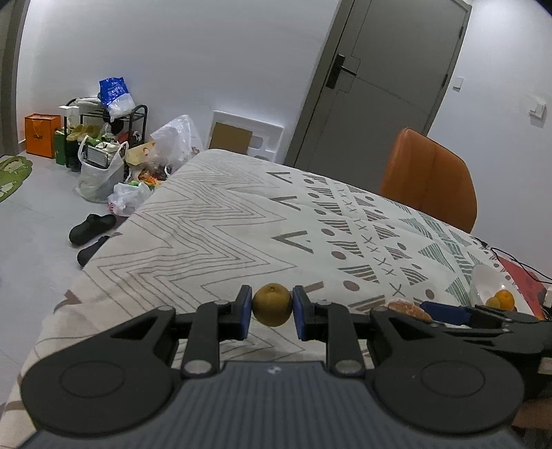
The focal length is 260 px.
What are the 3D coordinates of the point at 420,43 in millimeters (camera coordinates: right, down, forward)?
(962, -1237, 1141)

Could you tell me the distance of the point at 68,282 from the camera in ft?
2.755

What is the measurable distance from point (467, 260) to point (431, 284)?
0.641ft

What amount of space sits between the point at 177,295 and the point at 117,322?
52mm

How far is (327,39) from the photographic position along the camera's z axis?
1207 millimetres

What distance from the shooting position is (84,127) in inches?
53.51

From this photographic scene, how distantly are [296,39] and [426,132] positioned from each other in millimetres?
1082

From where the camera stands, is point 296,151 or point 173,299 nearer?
point 173,299

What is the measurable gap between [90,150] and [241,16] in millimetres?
1204

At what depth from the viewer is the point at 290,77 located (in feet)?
4.481

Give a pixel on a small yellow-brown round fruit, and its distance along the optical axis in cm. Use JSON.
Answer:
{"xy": [273, 305], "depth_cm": 12.5}

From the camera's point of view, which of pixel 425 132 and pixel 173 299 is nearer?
pixel 173 299

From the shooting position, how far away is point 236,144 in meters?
1.555

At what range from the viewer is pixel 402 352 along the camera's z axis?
0.061 meters

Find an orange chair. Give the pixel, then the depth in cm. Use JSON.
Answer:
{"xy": [427, 180], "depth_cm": 74.1}

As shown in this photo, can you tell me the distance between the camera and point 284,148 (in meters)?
1.619

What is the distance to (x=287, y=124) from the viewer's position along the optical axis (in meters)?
1.539

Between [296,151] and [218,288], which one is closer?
[218,288]

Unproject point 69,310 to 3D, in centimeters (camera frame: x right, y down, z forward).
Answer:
(-14.5, 5.6, 13.3)

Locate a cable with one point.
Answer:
(522, 265)
